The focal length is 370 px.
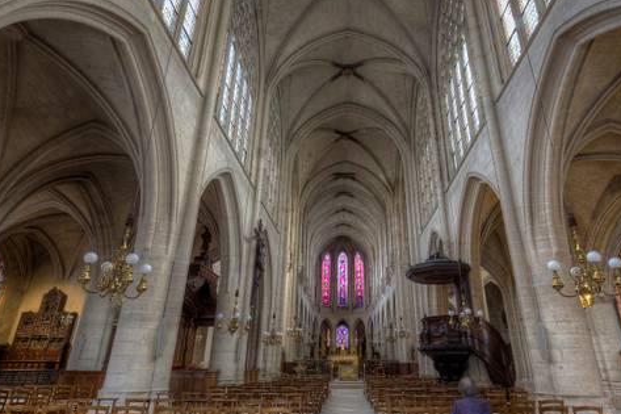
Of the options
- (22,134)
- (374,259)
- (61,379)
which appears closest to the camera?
(22,134)

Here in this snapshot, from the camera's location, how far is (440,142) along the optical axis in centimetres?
1691

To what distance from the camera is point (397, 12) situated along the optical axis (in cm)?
1792

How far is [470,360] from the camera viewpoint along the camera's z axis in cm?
1254

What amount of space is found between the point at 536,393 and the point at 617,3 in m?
7.74

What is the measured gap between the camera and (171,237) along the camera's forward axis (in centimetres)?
925

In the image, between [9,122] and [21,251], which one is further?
[21,251]

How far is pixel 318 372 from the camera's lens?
89.2 ft

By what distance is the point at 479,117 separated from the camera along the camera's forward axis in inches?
470

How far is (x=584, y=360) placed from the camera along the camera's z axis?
7.03 metres

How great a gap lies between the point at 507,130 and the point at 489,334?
697 centimetres

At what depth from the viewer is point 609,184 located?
13.0 metres

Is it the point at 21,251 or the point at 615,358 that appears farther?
the point at 21,251

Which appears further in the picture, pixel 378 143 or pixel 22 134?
pixel 378 143

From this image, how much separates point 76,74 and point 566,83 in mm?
11247

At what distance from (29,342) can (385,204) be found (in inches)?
1000

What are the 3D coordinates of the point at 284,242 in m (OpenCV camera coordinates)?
(-1.62, 2.30, 23.72)

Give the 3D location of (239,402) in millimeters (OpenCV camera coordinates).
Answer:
(-1351, 3795, 7155)

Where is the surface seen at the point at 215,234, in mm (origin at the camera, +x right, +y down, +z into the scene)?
(-5021, 1504, 20153)

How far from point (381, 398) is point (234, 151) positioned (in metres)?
9.91

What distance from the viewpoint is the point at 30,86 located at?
35.1 ft

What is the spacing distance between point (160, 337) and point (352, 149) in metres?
24.1

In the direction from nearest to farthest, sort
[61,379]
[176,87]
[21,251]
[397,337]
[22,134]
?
[176,87]
[22,134]
[61,379]
[21,251]
[397,337]
